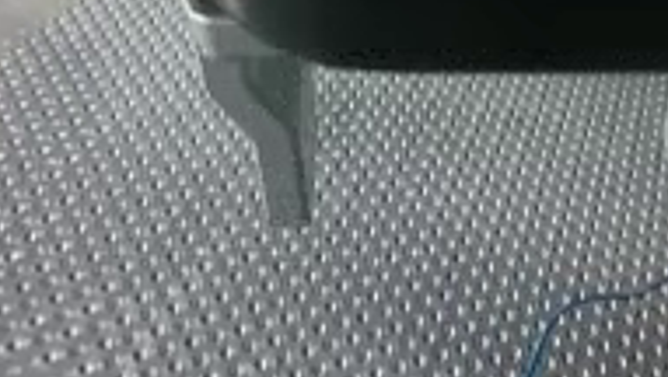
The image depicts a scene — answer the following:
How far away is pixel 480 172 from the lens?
75.8 centimetres

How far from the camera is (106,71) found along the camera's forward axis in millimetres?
801

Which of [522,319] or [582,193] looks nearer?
[522,319]

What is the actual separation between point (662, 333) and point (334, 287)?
204 millimetres

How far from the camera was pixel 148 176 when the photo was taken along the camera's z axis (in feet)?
2.310

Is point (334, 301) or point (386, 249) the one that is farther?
point (386, 249)

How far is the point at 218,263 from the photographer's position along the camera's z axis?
64.3 centimetres

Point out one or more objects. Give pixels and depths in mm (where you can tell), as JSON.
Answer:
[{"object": "perforated metal bench", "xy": [15, 221], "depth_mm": 650}, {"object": "thin blue cable", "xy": [557, 315]}]

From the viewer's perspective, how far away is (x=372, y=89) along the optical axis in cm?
83.2

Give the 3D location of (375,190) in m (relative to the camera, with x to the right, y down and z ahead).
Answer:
(0.029, 0.001, 0.723)

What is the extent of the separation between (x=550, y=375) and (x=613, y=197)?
0.201 metres

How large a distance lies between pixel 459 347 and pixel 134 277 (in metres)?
0.192

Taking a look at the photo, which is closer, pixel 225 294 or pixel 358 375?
pixel 358 375

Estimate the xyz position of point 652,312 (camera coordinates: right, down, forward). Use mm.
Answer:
(200, 78, 657)

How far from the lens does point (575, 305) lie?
0.653 meters

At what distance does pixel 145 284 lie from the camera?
0.619m

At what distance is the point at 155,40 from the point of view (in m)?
0.846

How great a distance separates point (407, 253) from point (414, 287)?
0.108 feet
